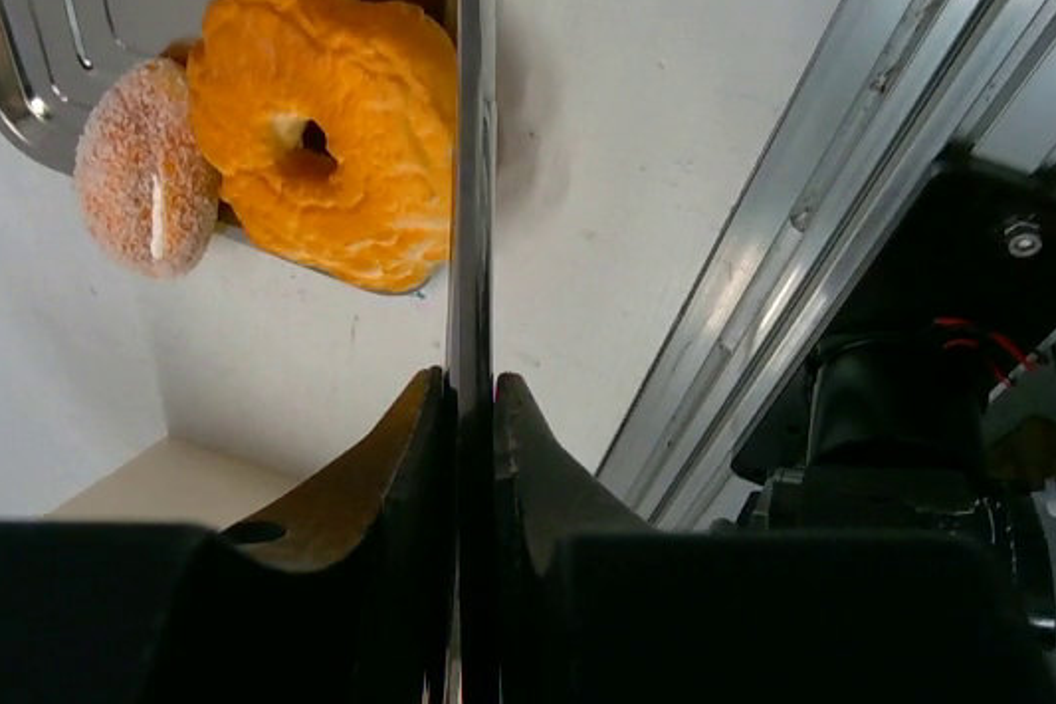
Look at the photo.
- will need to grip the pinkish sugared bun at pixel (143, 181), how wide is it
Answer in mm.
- ~58 mm
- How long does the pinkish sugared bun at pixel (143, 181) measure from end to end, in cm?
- ~9.1 cm
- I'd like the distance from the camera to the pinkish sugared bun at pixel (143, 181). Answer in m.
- ~0.336 m
